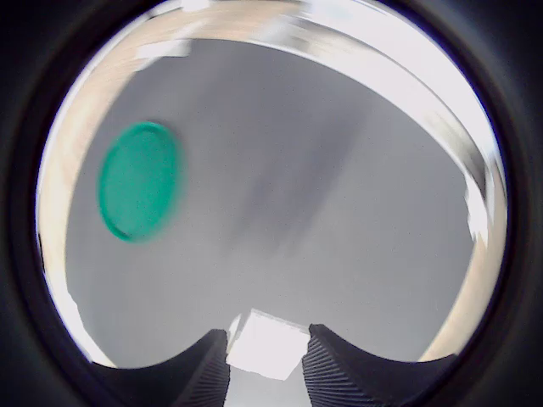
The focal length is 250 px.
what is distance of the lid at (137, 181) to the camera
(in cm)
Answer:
~13.8 cm
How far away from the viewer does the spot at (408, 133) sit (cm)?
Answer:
~14.1 cm
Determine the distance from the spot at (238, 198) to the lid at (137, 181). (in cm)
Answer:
~7.5 cm
